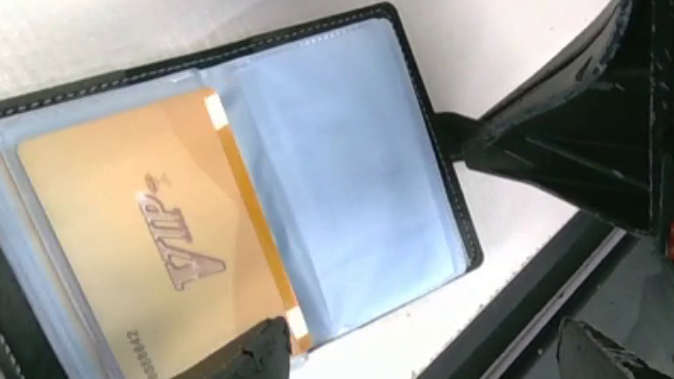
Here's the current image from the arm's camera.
| gripper tip distance to the gold card at (144, 190) | 9 cm |
| distance from fingertips to the card holder at (325, 102) | 11 cm |
